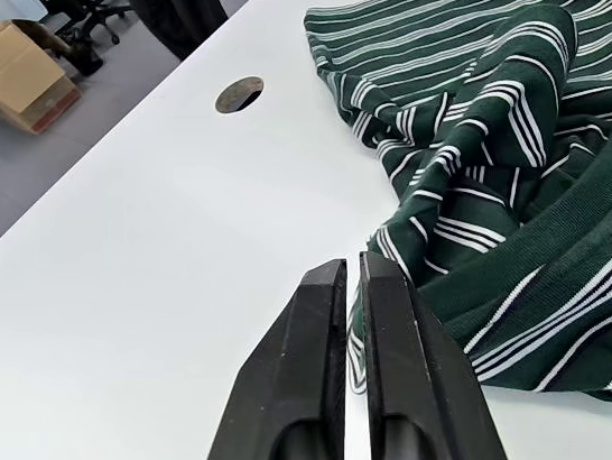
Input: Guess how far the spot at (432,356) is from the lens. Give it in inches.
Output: 2.3
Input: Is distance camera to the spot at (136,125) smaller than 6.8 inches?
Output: Nope.
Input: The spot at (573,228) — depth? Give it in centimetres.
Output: 13.7
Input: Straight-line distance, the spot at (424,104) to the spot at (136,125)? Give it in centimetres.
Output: 31.5
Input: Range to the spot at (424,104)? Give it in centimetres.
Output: 23.7
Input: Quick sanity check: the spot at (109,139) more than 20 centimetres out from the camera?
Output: Yep.
